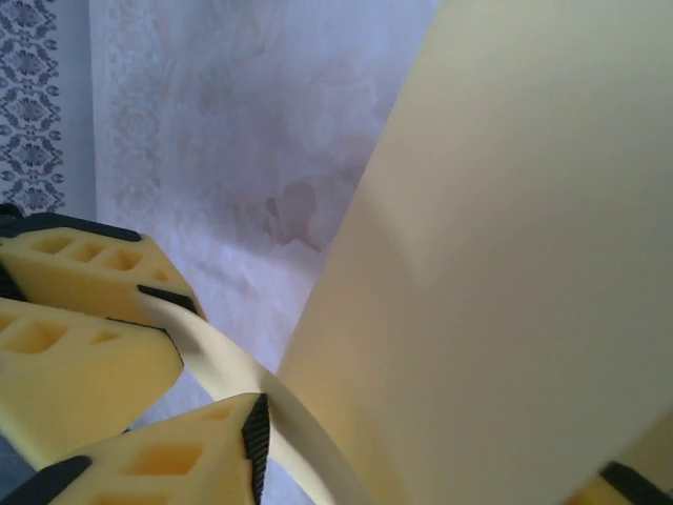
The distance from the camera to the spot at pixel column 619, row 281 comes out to 0.079 metres.
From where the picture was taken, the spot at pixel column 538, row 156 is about 0.090 metres away.
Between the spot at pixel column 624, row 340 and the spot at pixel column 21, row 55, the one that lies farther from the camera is the spot at pixel column 21, row 55.
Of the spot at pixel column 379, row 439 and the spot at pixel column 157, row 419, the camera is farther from the spot at pixel column 157, row 419.
